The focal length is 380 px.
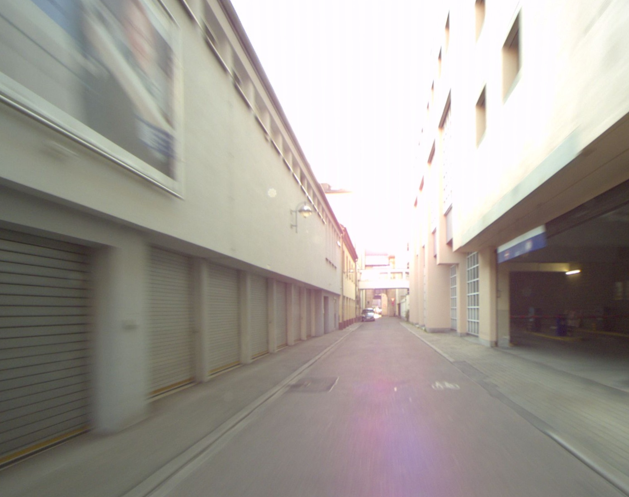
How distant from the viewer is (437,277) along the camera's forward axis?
867 inches

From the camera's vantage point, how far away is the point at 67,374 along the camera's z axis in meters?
4.83

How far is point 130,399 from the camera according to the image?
5.21 metres

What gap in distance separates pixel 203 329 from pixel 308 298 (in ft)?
42.6

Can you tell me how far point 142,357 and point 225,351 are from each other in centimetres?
444

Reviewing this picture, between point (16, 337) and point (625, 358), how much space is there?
13.1 metres

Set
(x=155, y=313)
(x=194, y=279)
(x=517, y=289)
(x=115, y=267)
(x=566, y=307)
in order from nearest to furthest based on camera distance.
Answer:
(x=115, y=267)
(x=155, y=313)
(x=194, y=279)
(x=566, y=307)
(x=517, y=289)

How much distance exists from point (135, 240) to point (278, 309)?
9.57 metres

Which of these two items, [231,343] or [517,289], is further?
[517,289]

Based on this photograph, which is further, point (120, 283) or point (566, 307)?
point (566, 307)

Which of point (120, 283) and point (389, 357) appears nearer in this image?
point (120, 283)

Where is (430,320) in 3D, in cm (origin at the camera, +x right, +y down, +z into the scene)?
(705, 423, 2174)

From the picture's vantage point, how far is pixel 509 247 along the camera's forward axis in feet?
30.7

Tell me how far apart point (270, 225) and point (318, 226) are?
8.27m

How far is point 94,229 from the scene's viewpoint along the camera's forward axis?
16.2ft

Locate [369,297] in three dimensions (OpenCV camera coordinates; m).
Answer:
(10.92, 9.41, 72.97)

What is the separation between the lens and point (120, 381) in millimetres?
5094

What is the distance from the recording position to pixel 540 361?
365 inches

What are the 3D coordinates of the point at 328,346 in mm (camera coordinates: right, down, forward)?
(684, 4291, 16281)

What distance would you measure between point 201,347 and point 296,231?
7.11 meters

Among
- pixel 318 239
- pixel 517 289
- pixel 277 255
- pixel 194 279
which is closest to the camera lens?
pixel 194 279

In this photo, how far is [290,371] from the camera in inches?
399

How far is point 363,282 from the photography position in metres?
53.1
